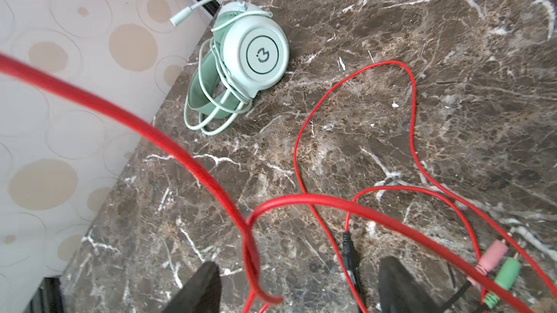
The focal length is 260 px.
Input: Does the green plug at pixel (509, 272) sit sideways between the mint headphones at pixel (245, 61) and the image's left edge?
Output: no
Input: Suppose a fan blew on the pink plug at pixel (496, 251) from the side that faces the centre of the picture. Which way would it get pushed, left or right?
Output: right
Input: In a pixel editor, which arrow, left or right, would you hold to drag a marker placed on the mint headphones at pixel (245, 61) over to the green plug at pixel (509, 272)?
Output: right
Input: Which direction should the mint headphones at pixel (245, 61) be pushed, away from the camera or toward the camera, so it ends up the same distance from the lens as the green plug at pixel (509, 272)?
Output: toward the camera
